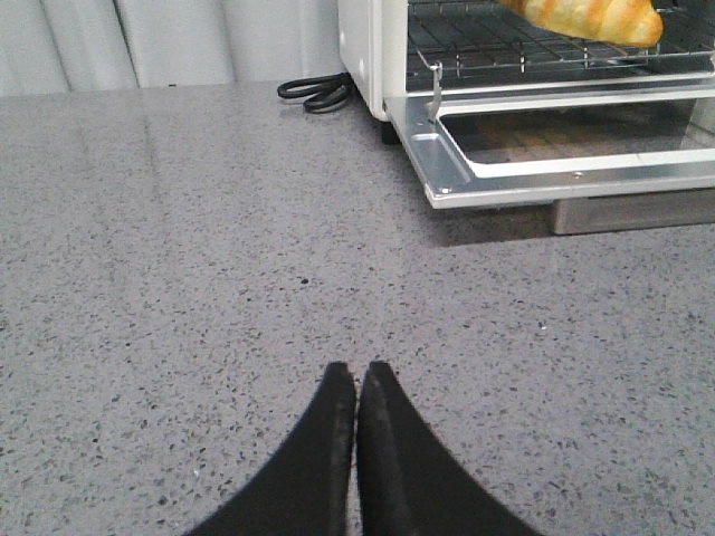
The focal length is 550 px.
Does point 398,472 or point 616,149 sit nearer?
point 398,472

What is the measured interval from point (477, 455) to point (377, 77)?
0.287 meters

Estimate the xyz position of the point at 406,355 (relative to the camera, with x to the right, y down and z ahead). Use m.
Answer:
(0.020, 0.048, 0.233)

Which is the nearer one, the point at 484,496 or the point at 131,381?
the point at 484,496

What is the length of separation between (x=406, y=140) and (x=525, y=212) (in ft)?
0.286

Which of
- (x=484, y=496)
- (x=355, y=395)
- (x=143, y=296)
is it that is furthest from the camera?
(x=143, y=296)

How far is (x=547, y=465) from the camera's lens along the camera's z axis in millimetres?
186

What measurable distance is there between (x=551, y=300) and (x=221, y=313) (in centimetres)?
15.7

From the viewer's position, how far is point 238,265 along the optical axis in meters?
0.299

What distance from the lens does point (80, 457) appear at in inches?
7.70

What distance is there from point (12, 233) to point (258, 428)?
0.235 m

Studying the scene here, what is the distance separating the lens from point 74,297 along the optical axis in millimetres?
279

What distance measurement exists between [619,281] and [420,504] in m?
0.242

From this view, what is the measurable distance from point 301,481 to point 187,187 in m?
0.350

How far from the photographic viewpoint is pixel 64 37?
1.953 ft

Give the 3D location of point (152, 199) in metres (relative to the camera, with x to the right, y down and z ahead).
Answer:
(-0.140, -0.030, 0.375)

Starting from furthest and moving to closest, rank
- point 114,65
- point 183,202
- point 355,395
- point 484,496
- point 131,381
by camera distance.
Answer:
point 114,65
point 183,202
point 131,381
point 355,395
point 484,496

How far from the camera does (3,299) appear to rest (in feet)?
0.917

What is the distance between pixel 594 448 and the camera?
0.191 meters

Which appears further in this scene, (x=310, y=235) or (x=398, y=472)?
(x=310, y=235)

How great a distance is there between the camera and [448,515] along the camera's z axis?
6.2 cm

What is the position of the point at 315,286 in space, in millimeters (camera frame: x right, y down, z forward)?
(-22, 22, 279)

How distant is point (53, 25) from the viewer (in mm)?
590
